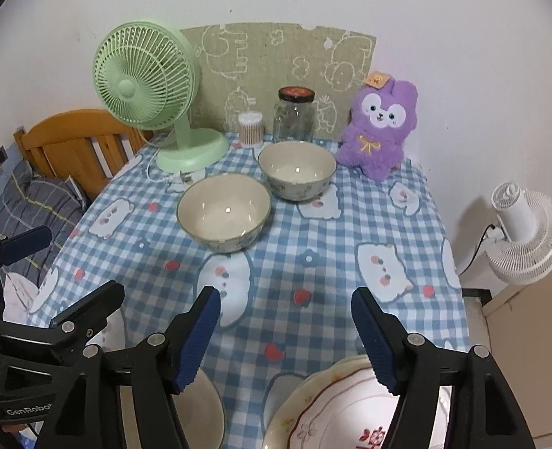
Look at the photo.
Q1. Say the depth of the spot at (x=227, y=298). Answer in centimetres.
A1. It's about 29.1 centimetres away.

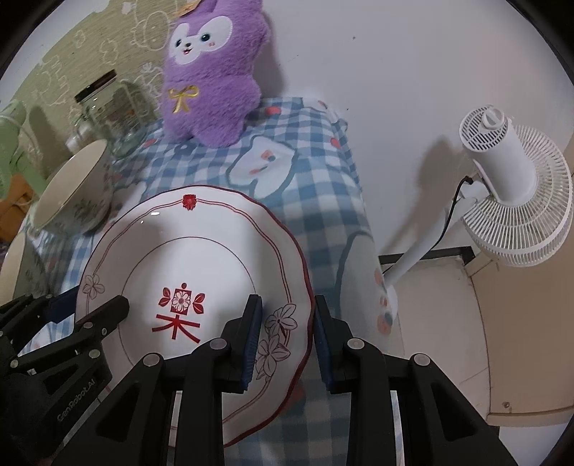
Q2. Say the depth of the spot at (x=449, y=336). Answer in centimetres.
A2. It's about 72.7 centimetres away.

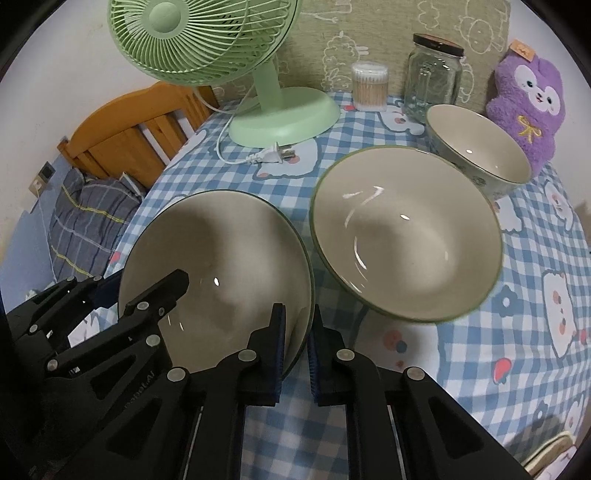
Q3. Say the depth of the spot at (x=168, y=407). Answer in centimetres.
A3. It's about 4.8 centimetres away.

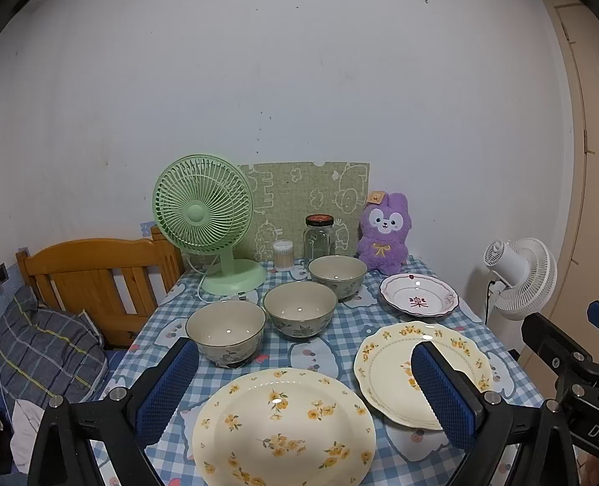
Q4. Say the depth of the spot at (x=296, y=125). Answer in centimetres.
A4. It's about 62.9 centimetres away.

